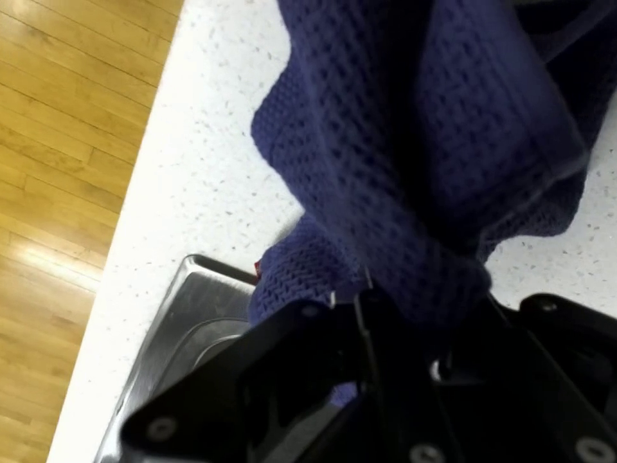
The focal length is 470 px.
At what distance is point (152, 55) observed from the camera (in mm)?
1121

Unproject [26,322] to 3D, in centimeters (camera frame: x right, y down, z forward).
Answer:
(-102.4, 33.0, 171.2)

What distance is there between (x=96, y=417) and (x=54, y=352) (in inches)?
64.72

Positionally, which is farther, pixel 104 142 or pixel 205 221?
pixel 104 142

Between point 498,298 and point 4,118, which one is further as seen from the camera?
point 4,118

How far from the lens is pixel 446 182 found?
0.401 ft

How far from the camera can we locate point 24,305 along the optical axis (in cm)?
166.5

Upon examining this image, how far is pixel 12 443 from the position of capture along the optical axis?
7.179ft

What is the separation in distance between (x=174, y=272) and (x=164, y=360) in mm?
81

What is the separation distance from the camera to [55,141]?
128.3 centimetres

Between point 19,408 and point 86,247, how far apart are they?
103.1cm

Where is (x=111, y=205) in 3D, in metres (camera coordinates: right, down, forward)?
(-0.582, -0.077, 1.388)

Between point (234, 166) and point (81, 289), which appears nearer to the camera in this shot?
point (234, 166)

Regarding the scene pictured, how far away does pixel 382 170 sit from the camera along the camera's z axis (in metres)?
0.115

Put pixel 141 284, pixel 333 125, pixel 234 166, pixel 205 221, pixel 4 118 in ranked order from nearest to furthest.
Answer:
1. pixel 333 125
2. pixel 234 166
3. pixel 205 221
4. pixel 141 284
5. pixel 4 118

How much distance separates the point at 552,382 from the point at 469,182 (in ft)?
0.170

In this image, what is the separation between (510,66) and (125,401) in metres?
0.364

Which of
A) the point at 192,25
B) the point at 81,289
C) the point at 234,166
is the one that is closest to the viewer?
the point at 192,25

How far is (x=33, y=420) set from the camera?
2069 millimetres

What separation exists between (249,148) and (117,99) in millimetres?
1099

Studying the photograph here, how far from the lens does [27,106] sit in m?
1.229

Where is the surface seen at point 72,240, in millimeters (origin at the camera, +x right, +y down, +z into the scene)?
(-743, 27, 1478)

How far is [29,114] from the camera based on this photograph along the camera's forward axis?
1.241 meters
